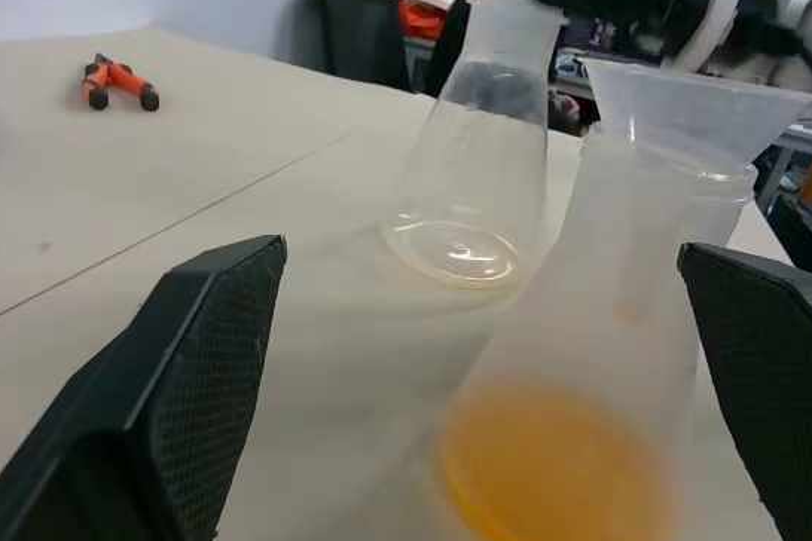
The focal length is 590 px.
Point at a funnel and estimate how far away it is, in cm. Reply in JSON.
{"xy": [738, 119], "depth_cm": 14.1}
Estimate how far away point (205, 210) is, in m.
0.324
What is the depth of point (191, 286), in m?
0.072
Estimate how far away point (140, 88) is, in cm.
46.6
